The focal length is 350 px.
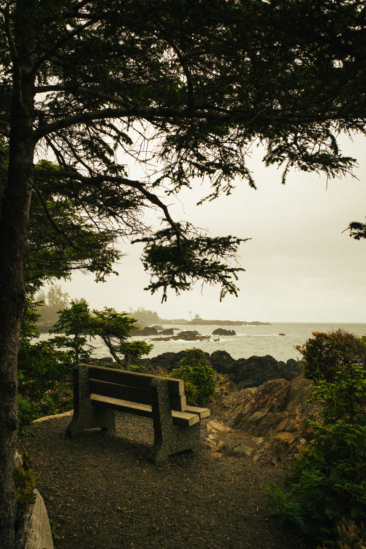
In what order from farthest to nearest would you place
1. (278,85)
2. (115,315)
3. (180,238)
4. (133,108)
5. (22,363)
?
(115,315) > (22,363) > (180,238) > (133,108) > (278,85)

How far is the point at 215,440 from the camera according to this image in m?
6.54

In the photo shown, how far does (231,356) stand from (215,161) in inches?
798

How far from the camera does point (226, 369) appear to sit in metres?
17.2

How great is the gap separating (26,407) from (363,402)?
5.60 m

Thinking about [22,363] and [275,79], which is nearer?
[275,79]

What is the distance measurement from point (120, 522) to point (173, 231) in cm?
321

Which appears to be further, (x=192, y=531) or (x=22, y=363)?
(x=22, y=363)

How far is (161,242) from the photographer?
4533 mm

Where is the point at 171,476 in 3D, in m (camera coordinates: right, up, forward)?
(-0.16, -2.64, 4.72)

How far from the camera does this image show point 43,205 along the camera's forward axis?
4111mm

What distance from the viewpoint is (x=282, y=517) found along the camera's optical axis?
3.64 m

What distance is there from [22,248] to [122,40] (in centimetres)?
217

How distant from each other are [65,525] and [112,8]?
4796 millimetres

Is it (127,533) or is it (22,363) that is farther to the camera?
(22,363)

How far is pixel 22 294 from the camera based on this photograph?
10.2ft

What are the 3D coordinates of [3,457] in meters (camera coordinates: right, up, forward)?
(-1.45, -1.48, 2.84)

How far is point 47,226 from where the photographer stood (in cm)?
572

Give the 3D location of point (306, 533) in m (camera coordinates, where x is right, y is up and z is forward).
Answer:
(1.14, -2.40, 3.42)

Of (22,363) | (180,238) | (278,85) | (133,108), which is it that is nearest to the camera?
(278,85)

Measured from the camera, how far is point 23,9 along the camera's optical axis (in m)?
2.38

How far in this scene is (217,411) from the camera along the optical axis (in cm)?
903

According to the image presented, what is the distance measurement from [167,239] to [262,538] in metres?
3.31
